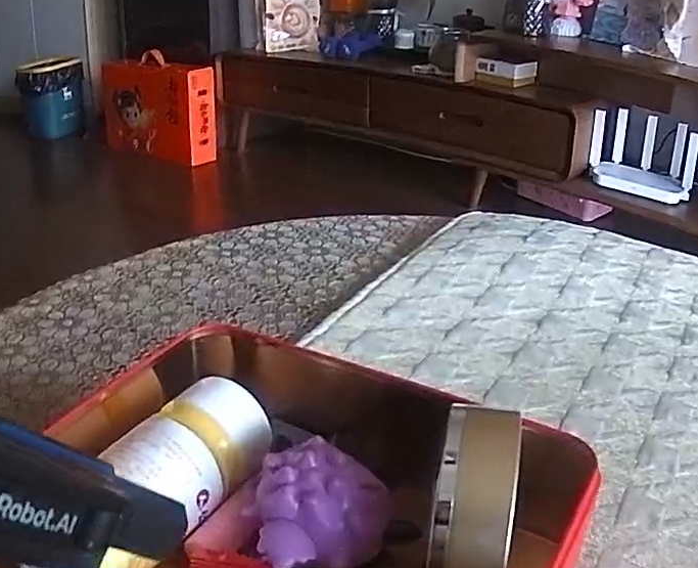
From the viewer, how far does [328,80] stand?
207.1 centimetres

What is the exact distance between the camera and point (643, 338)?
1.486 feet

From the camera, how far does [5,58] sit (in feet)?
10.162

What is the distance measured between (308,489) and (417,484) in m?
0.065

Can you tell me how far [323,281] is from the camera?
0.523 m

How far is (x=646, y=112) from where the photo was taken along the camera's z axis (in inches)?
67.59

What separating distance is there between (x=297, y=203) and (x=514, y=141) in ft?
1.905

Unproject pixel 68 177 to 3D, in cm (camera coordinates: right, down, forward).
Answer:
(-88.3, -36.6, 231.3)

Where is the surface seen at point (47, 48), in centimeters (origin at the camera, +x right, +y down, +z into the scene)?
(-121.0, -100.8, 286.0)

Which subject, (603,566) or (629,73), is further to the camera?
(629,73)

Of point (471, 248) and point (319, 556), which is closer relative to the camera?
point (319, 556)

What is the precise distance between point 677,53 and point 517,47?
388 millimetres

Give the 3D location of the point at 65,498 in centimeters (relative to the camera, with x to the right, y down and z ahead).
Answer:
(-5.0, 3.6, 12.3)

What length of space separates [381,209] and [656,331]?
1.505 m

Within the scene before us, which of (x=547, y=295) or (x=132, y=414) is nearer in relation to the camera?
(x=132, y=414)

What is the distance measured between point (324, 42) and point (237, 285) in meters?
1.787

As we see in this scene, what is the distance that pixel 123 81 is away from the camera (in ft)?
7.911

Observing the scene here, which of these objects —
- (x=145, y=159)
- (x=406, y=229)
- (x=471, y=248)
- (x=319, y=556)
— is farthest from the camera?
(x=145, y=159)

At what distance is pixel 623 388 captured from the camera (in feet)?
1.317

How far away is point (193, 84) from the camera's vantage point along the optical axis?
2.218 m

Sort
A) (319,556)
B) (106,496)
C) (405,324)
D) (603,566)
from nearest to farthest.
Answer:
(106,496) < (319,556) < (603,566) < (405,324)

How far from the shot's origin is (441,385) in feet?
1.320

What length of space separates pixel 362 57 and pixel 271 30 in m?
0.311
